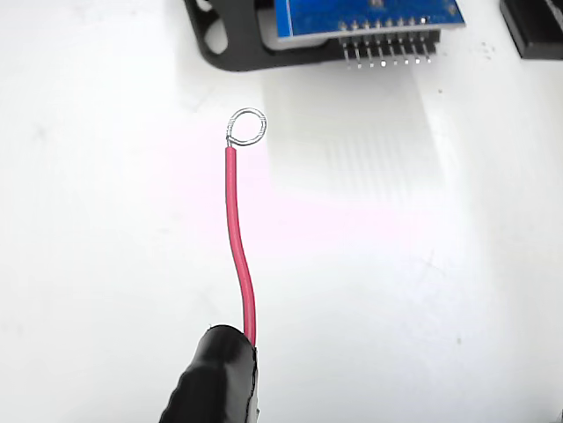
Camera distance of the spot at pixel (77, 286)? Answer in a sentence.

In camera coordinates, the spot at pixel (77, 286) has a depth of 30.1 centimeters.

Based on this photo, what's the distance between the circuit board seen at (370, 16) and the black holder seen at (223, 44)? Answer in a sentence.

The vector from the circuit board seen at (370, 16) to the black holder seen at (223, 44) has a length of 13.0 centimeters.

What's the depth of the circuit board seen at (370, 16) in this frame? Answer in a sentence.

The picture puts the circuit board seen at (370, 16) at a depth of 26.1 centimeters.

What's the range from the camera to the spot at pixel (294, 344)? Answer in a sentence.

The range from the camera to the spot at pixel (294, 344) is 27.7 centimeters.

